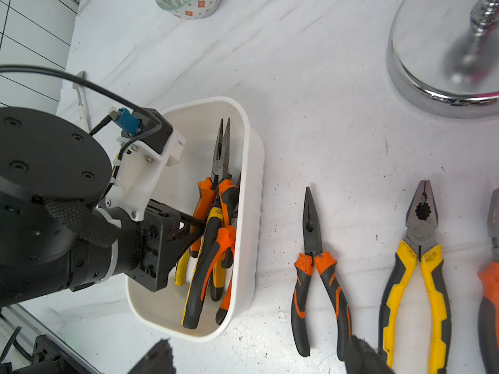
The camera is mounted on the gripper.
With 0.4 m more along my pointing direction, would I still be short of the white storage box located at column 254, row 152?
No
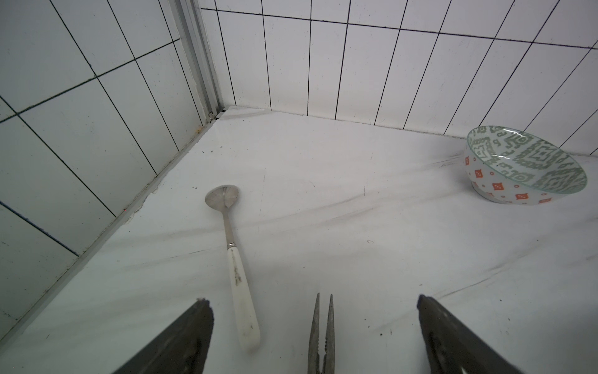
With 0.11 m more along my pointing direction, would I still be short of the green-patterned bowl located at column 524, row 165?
Yes
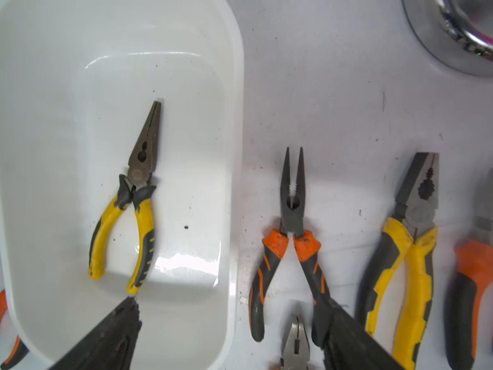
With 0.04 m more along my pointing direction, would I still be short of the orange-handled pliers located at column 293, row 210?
Yes
